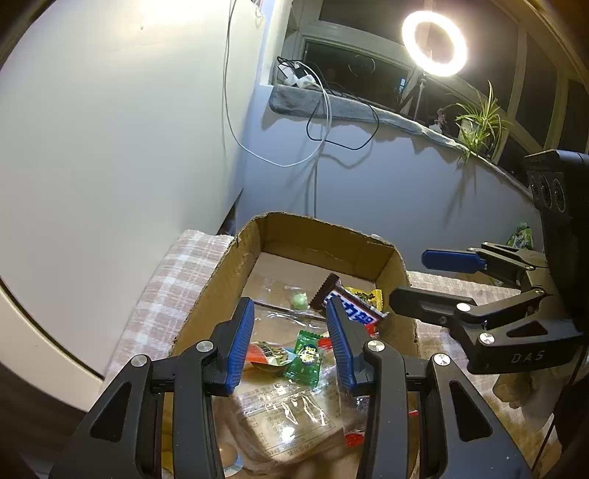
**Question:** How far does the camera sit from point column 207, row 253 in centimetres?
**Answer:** roughly 27.0 cm

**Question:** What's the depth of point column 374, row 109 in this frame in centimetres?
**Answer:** roughly 49.2 cm

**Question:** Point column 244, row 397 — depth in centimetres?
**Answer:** roughly 12.4 cm

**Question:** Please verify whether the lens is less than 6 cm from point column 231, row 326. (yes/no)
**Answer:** no

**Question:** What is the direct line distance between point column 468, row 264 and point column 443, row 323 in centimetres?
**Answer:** roughly 8.5 cm

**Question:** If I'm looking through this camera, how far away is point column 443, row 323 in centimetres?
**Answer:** roughly 9.2 cm

